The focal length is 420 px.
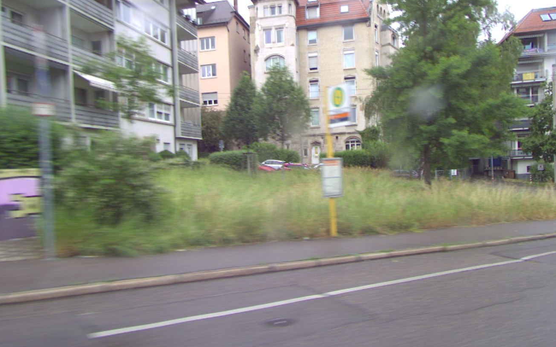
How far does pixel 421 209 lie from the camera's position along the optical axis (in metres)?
12.0

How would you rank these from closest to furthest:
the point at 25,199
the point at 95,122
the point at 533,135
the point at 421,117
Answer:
the point at 25,199, the point at 421,117, the point at 95,122, the point at 533,135

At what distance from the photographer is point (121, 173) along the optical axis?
8.34m

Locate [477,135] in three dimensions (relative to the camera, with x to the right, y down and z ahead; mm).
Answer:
(7056, -1299, 15065)

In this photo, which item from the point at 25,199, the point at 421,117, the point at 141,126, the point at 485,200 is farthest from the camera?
the point at 141,126

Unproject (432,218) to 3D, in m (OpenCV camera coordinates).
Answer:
(4.44, 1.25, 12.19)

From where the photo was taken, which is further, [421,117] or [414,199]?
[421,117]

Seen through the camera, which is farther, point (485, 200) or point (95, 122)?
point (95, 122)

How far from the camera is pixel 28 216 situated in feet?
24.9

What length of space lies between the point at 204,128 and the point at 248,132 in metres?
25.1

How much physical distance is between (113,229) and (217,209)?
2.31m

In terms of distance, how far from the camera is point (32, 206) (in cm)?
765

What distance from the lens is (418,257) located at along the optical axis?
8.29 metres

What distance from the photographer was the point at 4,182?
7.38m

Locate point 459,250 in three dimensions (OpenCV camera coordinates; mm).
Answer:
(3916, 1595, 9156)

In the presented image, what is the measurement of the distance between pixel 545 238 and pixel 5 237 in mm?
12282

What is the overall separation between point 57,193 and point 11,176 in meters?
0.94

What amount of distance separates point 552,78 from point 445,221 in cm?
3846

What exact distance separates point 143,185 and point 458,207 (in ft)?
30.8

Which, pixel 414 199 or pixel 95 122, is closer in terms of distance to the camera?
pixel 414 199

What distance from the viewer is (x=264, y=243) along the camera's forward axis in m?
8.99

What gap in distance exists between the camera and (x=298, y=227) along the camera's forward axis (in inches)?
377

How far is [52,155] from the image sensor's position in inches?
334
